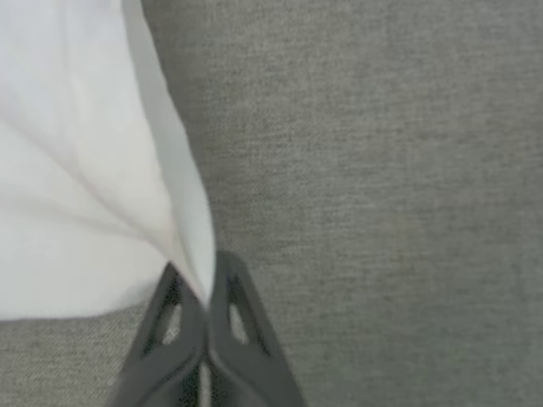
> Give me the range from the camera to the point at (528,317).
15.9 cm
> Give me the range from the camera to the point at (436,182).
16.7 cm
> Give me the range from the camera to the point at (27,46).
12.2 cm
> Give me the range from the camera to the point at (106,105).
11.2 cm
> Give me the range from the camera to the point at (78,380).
16.0 cm
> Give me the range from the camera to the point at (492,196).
16.5 cm
